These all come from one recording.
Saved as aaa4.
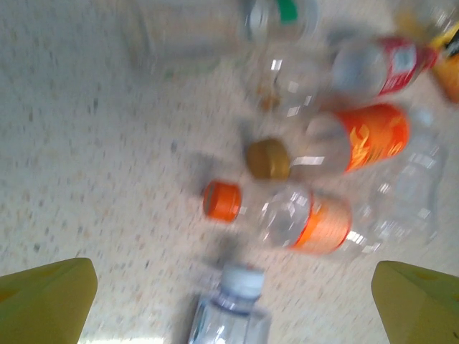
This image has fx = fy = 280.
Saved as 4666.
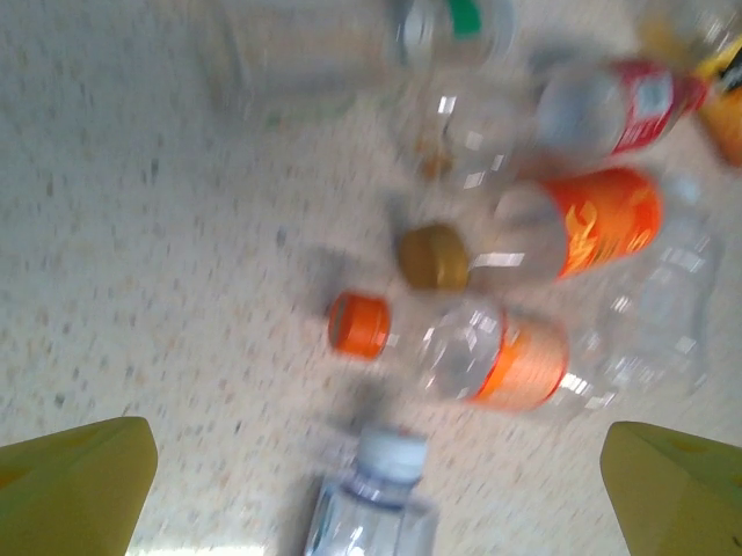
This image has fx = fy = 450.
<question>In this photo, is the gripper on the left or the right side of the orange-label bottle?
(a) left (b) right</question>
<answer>(a) left</answer>
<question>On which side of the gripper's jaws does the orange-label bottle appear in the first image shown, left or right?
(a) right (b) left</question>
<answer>(a) right</answer>
